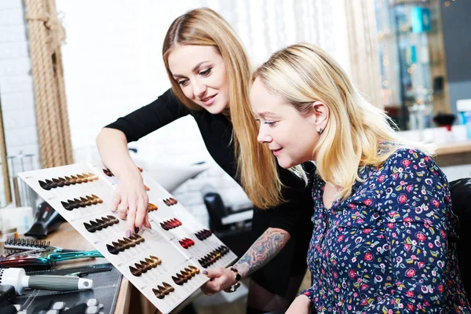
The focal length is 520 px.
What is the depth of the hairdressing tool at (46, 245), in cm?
147.1
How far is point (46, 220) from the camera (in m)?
1.902
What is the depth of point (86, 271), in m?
1.242
